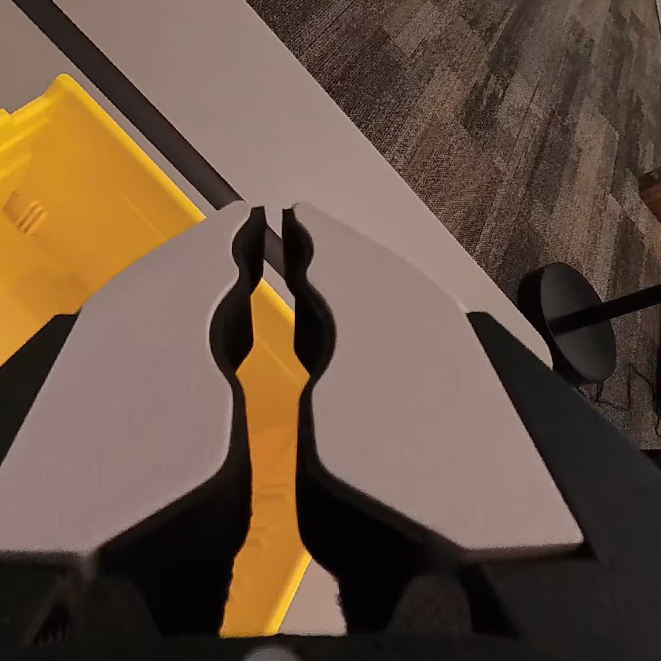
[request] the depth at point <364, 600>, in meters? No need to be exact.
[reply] about 0.08 meters
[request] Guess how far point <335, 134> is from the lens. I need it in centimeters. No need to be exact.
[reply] about 51 centimeters
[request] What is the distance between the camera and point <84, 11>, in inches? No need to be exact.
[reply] about 15 inches
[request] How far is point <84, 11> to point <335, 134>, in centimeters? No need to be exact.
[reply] about 21 centimeters
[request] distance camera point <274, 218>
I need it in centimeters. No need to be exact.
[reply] about 44 centimeters
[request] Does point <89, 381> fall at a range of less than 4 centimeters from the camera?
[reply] no
